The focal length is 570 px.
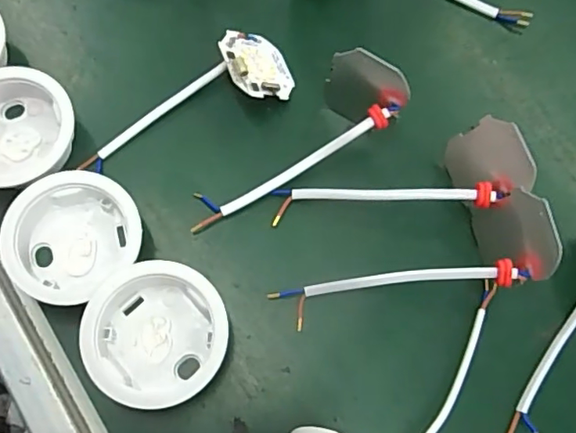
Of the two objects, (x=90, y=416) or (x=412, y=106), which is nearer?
(x=90, y=416)

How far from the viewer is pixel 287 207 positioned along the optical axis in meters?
0.32

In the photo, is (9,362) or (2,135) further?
(2,135)

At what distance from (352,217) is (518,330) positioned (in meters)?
0.11

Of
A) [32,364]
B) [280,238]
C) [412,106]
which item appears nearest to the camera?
[32,364]

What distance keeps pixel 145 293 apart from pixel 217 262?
43 mm

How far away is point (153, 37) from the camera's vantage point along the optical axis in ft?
1.24

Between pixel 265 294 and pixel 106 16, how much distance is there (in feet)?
0.71

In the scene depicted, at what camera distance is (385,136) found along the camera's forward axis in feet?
1.14

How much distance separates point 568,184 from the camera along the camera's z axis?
0.34 m

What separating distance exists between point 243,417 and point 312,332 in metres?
0.06

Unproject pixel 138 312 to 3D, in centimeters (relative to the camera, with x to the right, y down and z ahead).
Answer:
(-8.1, 5.2, 29.9)

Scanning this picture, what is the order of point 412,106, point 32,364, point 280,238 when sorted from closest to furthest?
point 32,364 < point 280,238 < point 412,106

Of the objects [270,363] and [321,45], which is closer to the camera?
[270,363]

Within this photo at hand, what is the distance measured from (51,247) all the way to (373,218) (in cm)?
18.3

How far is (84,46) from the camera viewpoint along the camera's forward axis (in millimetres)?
371

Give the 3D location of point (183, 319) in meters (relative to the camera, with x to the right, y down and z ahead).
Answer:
(-0.056, 0.056, 0.298)

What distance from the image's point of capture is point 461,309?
31.2 cm

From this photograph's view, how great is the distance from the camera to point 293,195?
324 millimetres

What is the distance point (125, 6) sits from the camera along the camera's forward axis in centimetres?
37.9

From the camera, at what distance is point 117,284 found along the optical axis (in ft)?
0.93

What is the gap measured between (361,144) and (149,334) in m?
0.17

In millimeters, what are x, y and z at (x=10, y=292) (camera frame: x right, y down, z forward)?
(-154, 42, 303)
